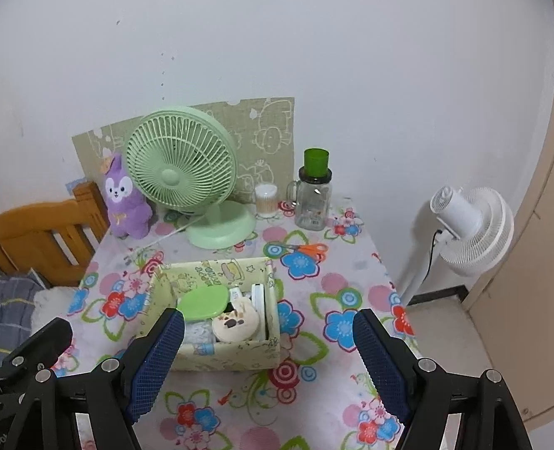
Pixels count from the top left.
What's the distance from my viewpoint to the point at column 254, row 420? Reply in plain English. 28.7 cm from the camera.
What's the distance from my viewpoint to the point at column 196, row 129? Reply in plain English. 36.7 cm from the camera.
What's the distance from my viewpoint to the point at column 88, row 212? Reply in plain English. 61.0 cm from the camera.
